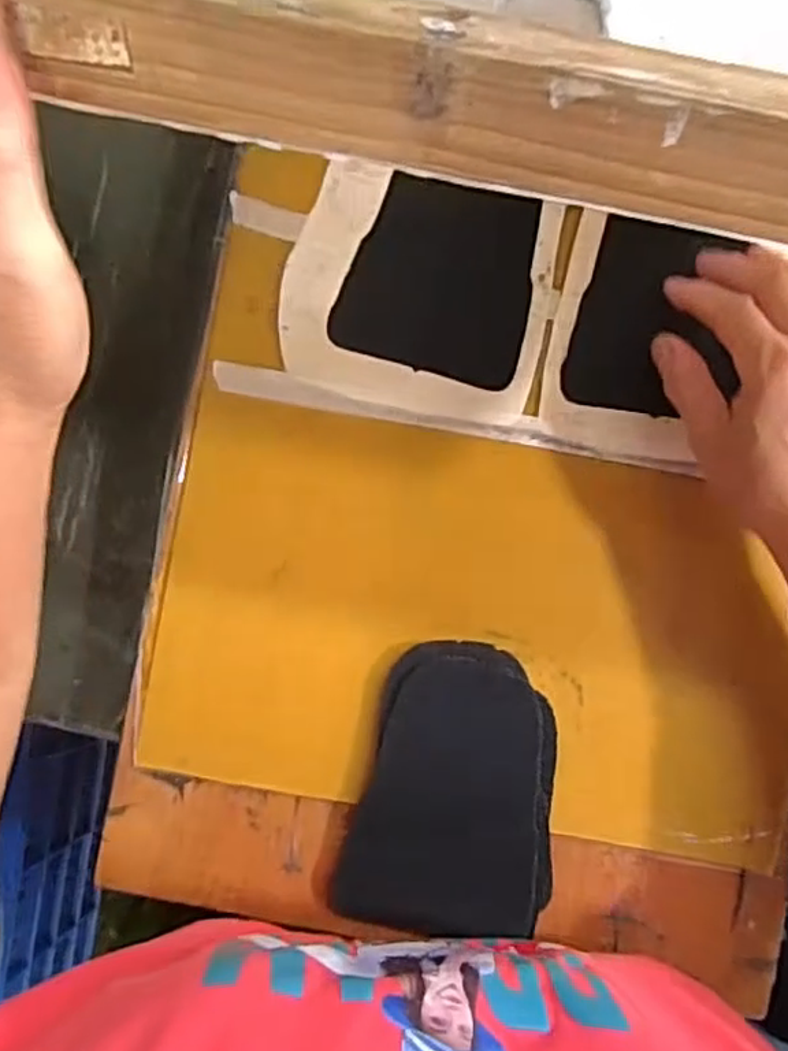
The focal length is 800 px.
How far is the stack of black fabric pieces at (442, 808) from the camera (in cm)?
41.1
